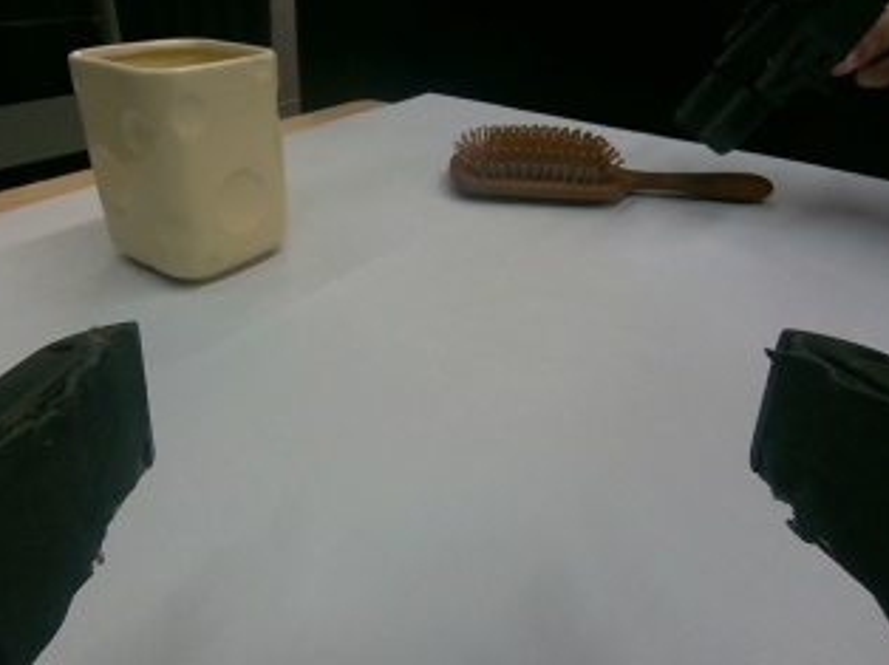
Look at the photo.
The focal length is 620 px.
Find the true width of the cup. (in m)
0.100 m.
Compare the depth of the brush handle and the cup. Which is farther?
The brush handle.
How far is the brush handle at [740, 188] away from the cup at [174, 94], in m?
0.401 m.
